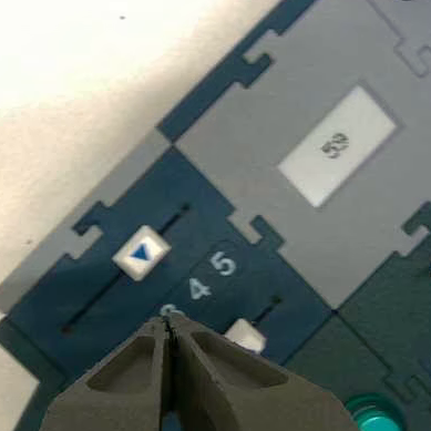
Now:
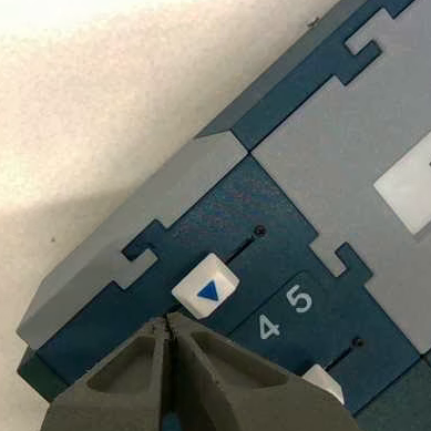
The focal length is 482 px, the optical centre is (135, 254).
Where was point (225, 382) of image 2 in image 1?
on the gripper
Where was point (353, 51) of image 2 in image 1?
[250, 62]
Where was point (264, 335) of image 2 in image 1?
[195, 295]
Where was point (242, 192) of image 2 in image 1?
[168, 176]
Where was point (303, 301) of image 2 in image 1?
[226, 266]
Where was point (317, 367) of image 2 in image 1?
[241, 321]
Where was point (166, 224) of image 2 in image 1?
[108, 204]
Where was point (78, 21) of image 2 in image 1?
[44, 58]
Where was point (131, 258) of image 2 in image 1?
[80, 233]
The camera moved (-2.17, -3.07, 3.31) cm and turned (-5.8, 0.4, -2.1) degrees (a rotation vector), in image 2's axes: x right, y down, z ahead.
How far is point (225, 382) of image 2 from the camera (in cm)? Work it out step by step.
Match in image 1: it moves with the camera, so can't triangulate
Depth: about 9.1 cm
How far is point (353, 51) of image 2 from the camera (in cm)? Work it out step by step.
Match in image 1: (250, 62)
Lens distortion: small
Corrected for the turn = (250, 62) rotated by (5.8, -0.4, 2.1) degrees = (260, 8)
Parallax in x = 260 - 353 = -93 px
Pixels from centre = 260 - 135 = 125 px
Depth = (focal length * move right - pixels from centre * move ahead) / parallax = (482 * (-2.17) - 125 * 3.31) / (-93) = (-1045.94 - 413.75) / (-93) = -1459.69 / (-93) = 15.7 cm
